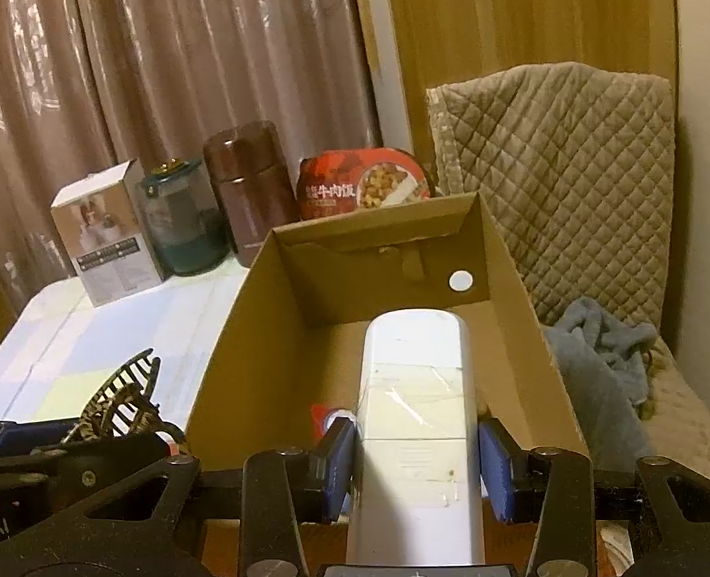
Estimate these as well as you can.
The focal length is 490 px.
Input: Which of the surface at x=501, y=454 and the surface at x=190, y=15 is at the front, depth-wise?
Output: the surface at x=501, y=454
Input: From this vantage point, how far off is the surface at x=127, y=346, in cm?
Output: about 62 cm
Input: Checking: how far is the surface at x=651, y=21 from the surface at x=279, y=376, in cm?
Output: about 81 cm
Input: Is the surface at x=494, y=387 out past 20 cm from the camera?
Output: yes
